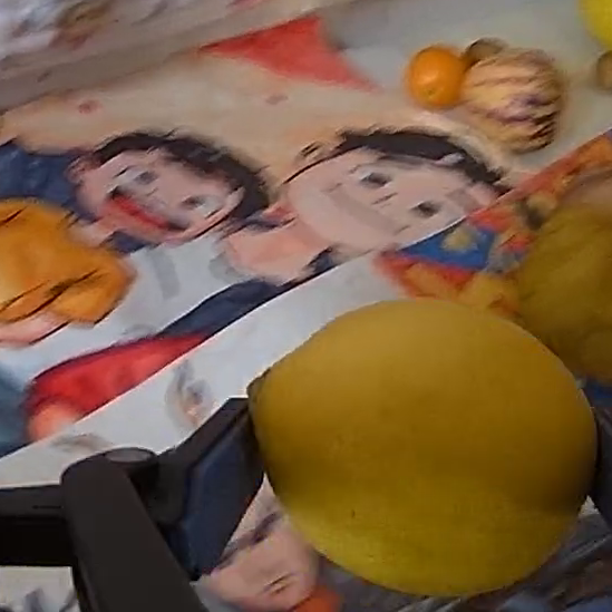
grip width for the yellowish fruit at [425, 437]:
5 cm
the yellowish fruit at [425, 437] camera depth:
13 cm
